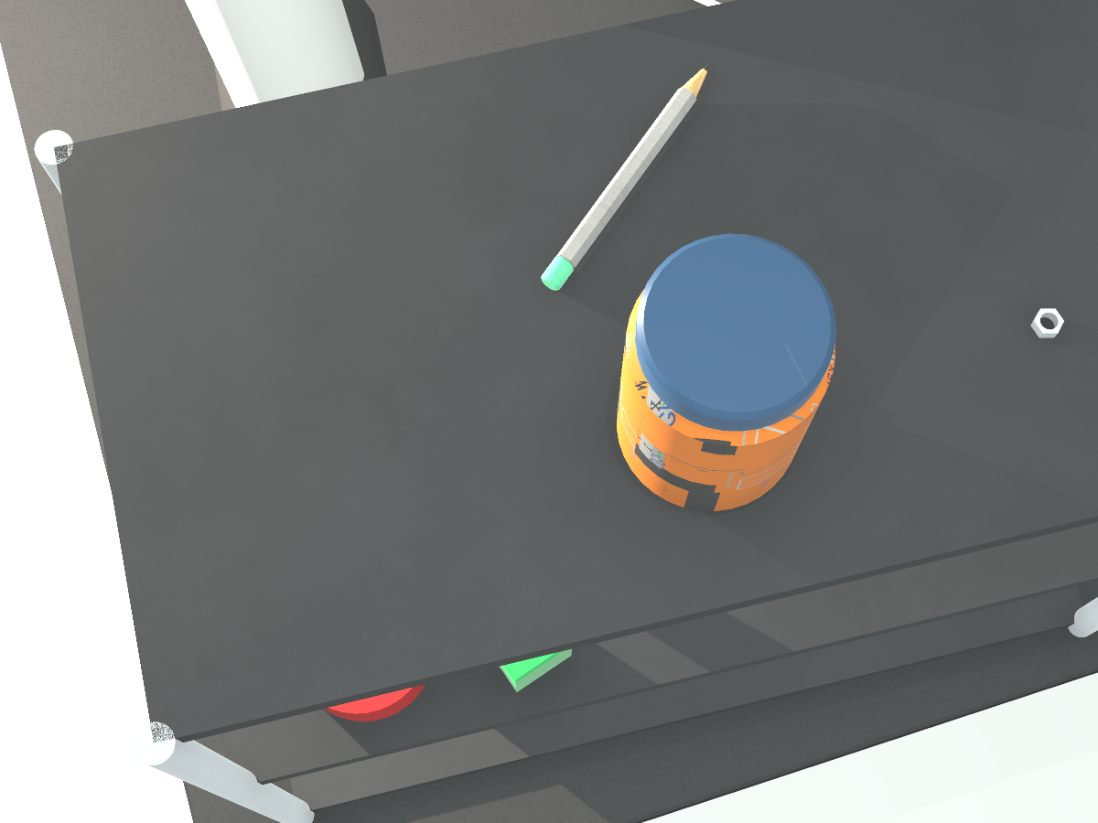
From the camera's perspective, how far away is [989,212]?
0.63m

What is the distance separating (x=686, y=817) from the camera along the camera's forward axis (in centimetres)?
156.0

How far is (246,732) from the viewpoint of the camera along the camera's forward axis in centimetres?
74.2

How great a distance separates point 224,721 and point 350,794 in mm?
335

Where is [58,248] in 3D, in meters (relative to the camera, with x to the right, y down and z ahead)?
(-0.297, -0.099, 1.009)

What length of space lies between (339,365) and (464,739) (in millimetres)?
351

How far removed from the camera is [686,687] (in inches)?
36.00

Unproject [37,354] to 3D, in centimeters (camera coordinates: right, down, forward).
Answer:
(-52.1, -5.8, 170.1)

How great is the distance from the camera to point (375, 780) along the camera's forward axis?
90.0cm

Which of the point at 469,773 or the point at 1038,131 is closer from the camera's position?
the point at 1038,131

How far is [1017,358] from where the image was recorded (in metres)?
0.62

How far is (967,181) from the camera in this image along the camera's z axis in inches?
25.13

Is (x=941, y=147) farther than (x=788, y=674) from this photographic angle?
No

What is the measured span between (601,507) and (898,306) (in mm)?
136

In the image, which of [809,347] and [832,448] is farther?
[832,448]

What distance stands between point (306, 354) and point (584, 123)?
5.53 inches

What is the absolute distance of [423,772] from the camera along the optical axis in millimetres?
901
